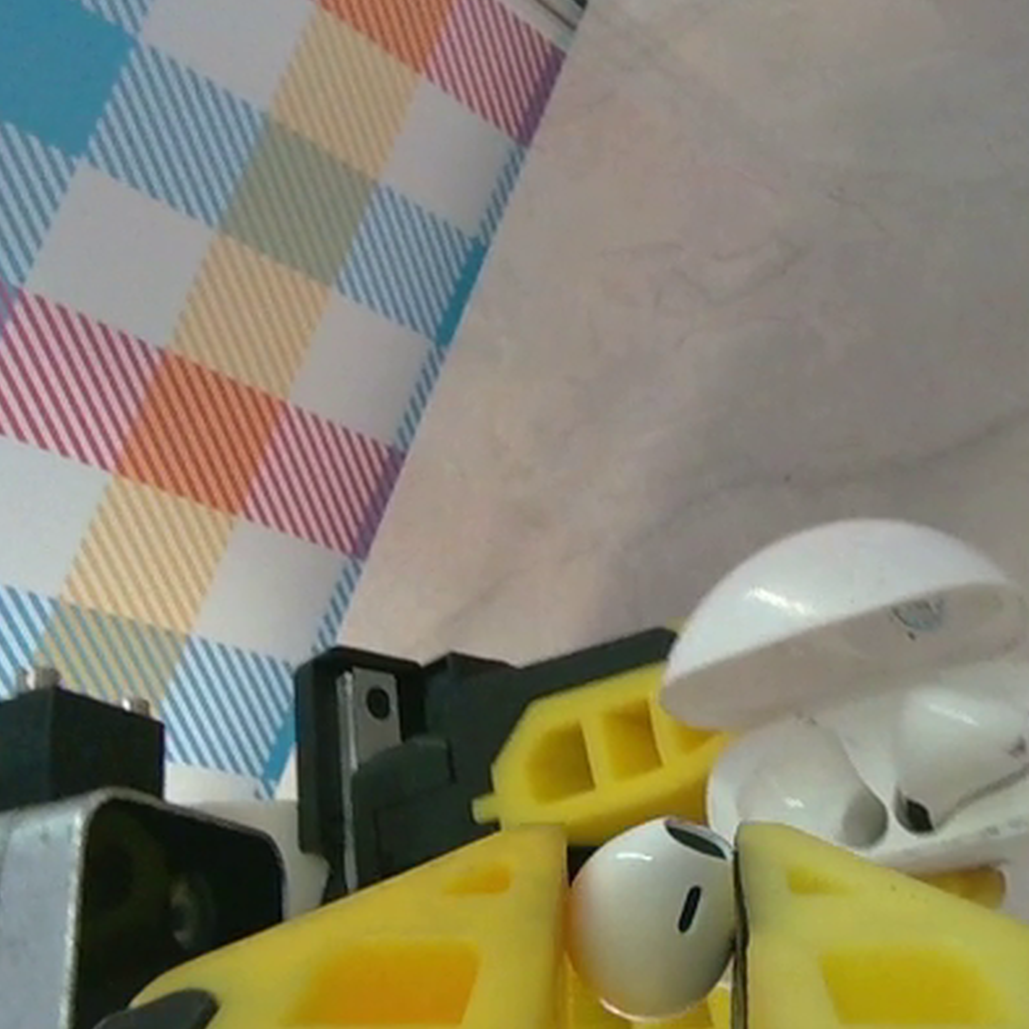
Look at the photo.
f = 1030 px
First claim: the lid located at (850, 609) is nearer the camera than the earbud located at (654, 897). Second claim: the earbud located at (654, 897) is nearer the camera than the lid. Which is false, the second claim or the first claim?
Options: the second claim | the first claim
the first claim
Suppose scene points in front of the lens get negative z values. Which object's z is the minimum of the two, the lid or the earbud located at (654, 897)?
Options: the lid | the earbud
the lid
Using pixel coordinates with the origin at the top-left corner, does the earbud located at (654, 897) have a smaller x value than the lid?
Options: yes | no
yes
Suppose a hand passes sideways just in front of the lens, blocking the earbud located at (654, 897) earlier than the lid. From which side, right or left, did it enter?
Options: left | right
left
